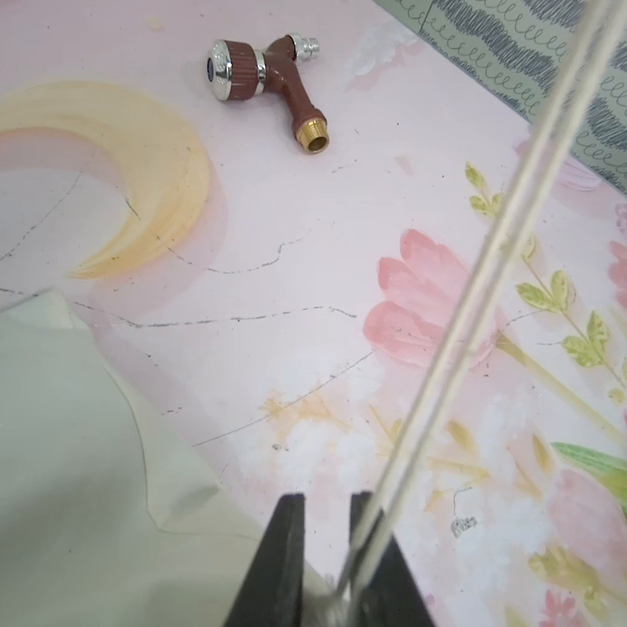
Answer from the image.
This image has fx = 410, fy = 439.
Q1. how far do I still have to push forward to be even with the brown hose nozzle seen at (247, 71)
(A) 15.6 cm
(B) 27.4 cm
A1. B

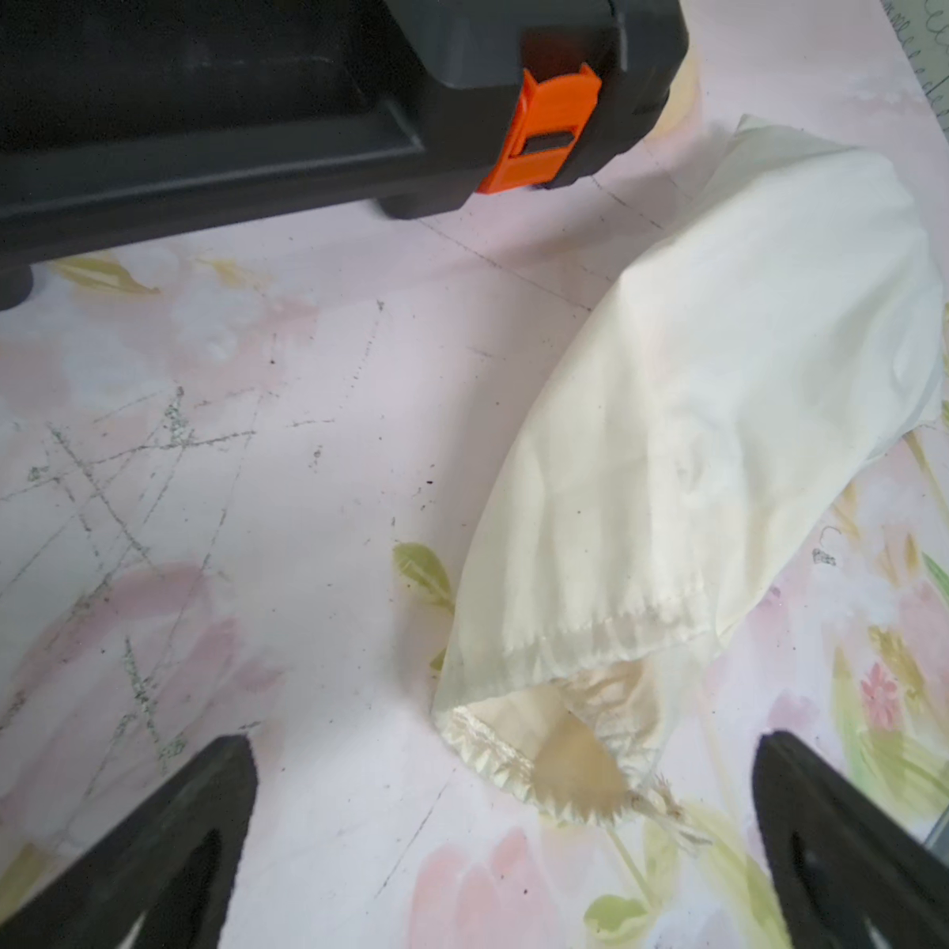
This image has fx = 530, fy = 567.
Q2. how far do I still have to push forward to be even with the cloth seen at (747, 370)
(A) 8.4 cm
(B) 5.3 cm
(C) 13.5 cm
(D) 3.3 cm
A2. C

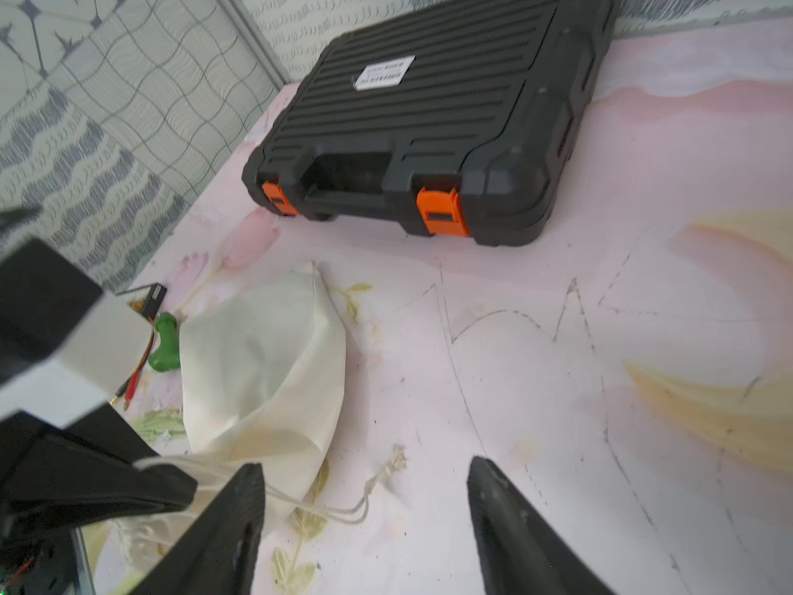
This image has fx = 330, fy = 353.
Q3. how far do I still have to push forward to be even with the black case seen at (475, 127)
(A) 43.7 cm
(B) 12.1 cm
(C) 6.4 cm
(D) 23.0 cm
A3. D

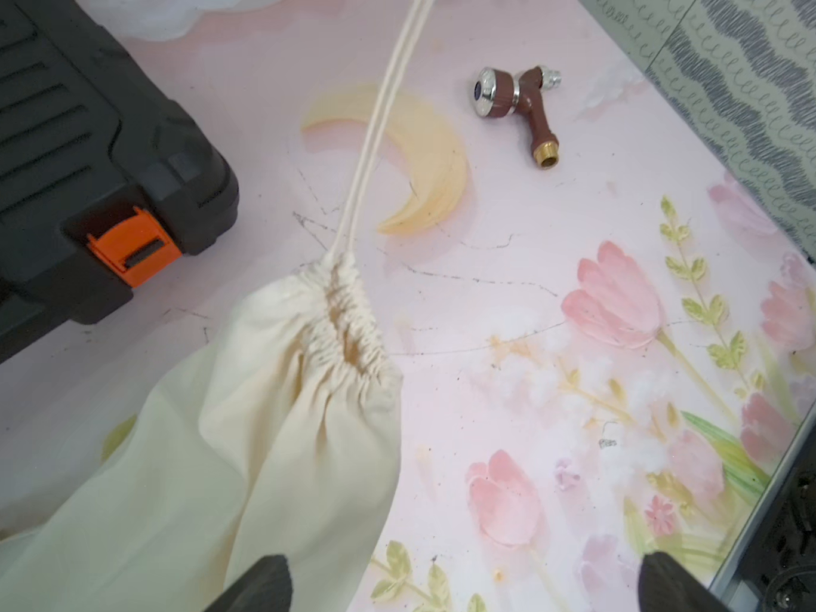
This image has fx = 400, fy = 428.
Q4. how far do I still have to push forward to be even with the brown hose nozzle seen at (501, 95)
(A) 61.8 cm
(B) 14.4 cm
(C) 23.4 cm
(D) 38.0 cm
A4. D

